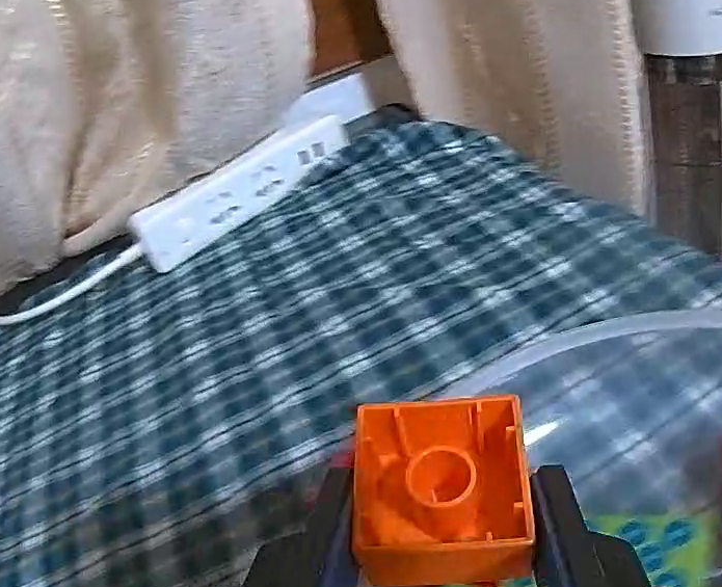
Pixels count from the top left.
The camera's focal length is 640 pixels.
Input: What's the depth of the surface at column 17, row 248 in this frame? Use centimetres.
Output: Roughly 48 cm from the viewpoint.
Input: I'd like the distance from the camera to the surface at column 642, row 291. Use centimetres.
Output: About 28 cm.
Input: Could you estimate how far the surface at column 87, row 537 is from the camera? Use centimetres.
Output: The camera is 27 cm from the surface at column 87, row 537.
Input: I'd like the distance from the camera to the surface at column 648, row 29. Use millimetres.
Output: I'd say 488 mm.
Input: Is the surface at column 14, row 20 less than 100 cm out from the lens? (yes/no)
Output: yes
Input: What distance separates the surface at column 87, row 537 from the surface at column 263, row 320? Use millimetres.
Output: Approximately 159 mm.
